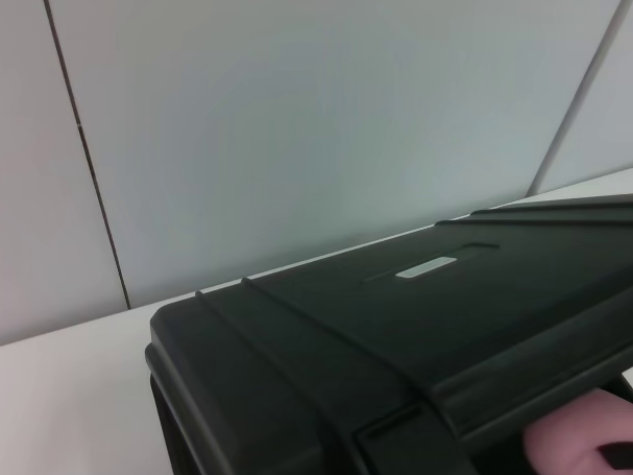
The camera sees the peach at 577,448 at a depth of 305 mm.
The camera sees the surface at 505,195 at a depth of 601 mm.
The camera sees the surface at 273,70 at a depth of 388 mm.
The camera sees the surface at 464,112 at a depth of 490 mm.
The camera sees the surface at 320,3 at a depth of 369 mm.
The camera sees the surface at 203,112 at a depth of 388 mm.
